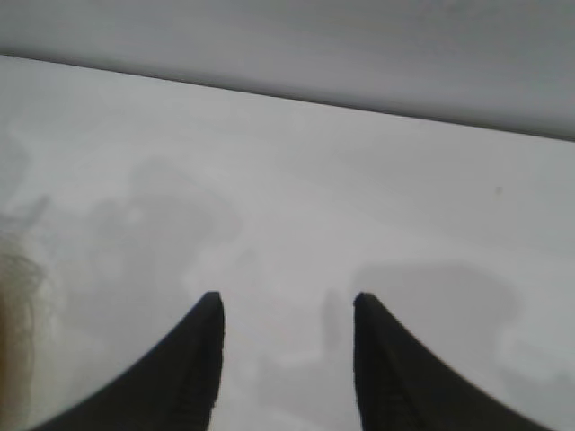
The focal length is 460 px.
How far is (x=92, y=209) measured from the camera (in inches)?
13.24

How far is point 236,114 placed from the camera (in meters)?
0.34

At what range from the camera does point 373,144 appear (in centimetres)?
29.7

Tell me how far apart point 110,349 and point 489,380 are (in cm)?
22.1

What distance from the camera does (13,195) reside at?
14.26 inches

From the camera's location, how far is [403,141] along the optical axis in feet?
0.96

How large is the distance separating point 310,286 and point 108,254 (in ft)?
0.48

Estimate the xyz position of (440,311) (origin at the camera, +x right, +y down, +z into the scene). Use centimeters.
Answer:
(8.0, 5.6, 24.6)

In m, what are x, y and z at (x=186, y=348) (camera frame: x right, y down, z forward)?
(-0.020, 0.028, 0.090)

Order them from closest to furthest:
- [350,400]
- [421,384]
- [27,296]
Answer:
[421,384] < [350,400] < [27,296]

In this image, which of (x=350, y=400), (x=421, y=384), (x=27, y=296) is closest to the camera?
(x=421, y=384)

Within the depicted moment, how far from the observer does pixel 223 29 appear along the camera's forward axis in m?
0.34

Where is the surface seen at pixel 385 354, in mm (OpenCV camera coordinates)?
(19, 29, 91)

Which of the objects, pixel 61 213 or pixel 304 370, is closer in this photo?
pixel 304 370

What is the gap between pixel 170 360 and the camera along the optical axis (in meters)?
0.09

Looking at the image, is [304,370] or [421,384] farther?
[304,370]

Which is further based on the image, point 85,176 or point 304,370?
point 85,176

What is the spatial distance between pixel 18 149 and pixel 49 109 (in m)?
0.04

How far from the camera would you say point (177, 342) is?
92 mm

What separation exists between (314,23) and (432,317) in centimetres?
19.9

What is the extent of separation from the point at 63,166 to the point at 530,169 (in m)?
0.33

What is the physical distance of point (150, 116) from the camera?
1.167 ft

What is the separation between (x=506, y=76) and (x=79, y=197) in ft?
1.00
